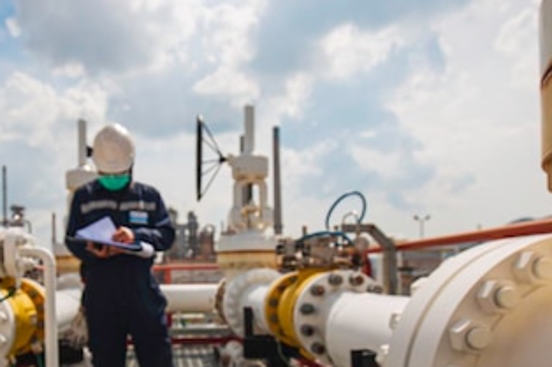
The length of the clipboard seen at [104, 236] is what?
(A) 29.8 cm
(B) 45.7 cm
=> A
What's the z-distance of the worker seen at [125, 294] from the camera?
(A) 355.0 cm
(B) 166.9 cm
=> A
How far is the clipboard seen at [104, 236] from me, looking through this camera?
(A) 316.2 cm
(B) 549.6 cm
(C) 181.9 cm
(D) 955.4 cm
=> A
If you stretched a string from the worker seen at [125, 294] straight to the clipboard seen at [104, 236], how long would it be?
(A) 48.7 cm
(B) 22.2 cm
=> A
